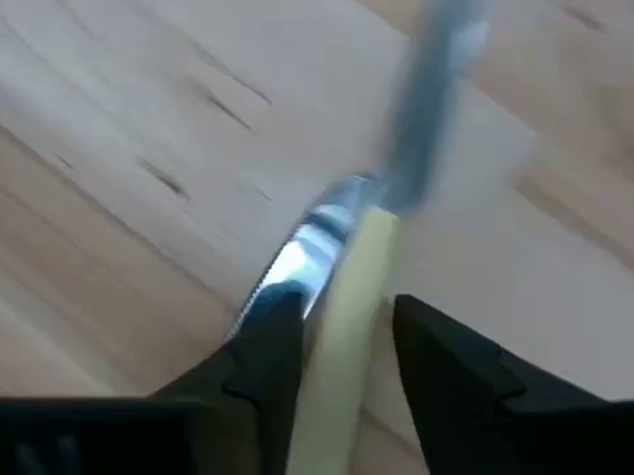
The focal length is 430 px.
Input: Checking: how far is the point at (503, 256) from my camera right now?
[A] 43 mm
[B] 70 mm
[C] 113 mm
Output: C
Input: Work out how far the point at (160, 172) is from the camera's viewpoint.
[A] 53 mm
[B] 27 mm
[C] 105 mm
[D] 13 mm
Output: C
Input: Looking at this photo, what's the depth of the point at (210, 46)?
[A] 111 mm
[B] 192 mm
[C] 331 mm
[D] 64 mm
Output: A
